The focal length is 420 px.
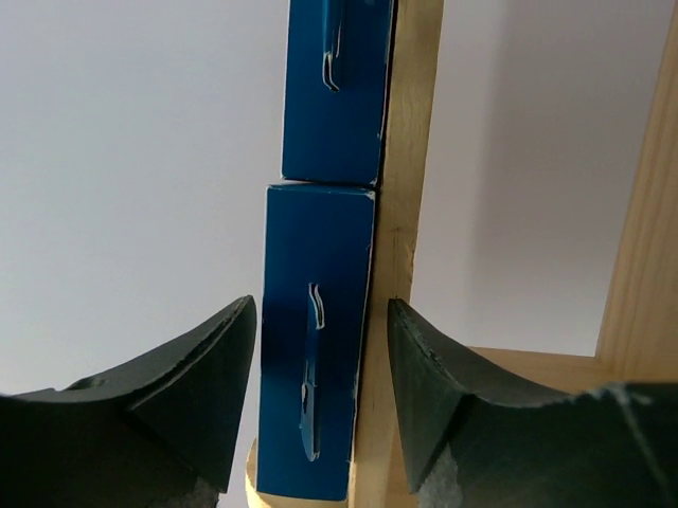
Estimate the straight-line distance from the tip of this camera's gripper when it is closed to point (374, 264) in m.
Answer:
0.02

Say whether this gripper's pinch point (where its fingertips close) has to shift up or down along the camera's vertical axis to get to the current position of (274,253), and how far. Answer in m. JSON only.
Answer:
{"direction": "up", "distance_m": 0.019}

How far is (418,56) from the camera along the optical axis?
0.14 meters

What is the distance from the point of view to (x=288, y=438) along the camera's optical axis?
0.479 ft

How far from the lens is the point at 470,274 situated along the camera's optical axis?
42.8cm

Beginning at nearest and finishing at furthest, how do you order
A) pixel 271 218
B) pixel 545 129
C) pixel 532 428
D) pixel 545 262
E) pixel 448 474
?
pixel 532 428 → pixel 448 474 → pixel 271 218 → pixel 545 129 → pixel 545 262

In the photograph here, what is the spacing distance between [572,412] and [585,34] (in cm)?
44.9

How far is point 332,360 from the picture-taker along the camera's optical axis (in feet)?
0.47

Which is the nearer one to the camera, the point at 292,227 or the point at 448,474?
the point at 448,474

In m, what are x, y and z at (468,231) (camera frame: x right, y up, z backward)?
(0.132, 0.028, -0.418)

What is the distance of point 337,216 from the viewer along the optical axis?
134 mm

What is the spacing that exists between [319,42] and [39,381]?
1.774 ft

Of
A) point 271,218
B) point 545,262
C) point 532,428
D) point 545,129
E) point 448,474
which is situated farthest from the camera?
point 545,262

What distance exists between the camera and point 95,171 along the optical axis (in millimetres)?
435

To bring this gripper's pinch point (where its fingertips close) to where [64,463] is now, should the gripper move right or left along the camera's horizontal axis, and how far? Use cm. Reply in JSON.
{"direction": "left", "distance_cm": 2.9}

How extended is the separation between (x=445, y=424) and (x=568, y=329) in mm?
432

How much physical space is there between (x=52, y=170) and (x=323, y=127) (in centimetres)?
42.3

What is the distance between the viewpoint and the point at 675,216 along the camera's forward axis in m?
0.28

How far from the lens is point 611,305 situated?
34.4cm

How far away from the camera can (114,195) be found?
44.0 cm

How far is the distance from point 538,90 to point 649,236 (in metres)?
0.17

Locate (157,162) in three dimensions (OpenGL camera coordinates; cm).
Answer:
(-18.7, 10.0, -43.1)

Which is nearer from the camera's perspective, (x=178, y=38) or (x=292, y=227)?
(x=292, y=227)

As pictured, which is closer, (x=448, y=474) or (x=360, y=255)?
(x=448, y=474)

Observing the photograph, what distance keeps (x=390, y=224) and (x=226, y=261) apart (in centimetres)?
33.3

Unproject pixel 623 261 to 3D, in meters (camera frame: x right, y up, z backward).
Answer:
(0.231, -0.003, -0.333)

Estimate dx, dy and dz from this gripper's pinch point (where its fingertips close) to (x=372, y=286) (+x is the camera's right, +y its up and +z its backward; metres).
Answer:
(0.018, 0.007, -0.003)
